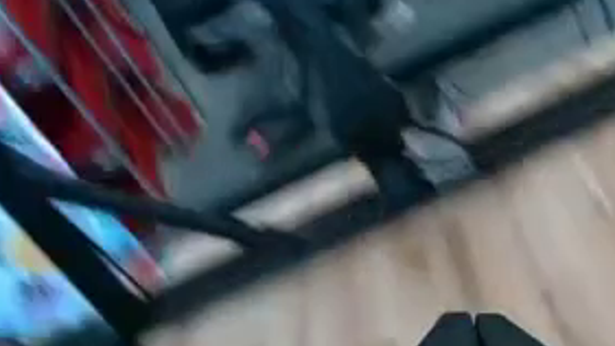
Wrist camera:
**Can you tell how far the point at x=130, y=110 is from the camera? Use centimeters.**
I'd estimate 244.0 cm.

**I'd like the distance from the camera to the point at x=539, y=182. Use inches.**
Its depth is about 27.0 in.

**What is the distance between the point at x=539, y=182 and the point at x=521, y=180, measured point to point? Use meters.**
Around 0.021 m, point to point.

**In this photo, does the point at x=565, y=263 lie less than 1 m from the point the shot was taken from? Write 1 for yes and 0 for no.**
1

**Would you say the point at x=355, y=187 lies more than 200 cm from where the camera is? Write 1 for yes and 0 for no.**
0

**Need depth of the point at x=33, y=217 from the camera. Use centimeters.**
It's roughly 77.9 cm from the lens.

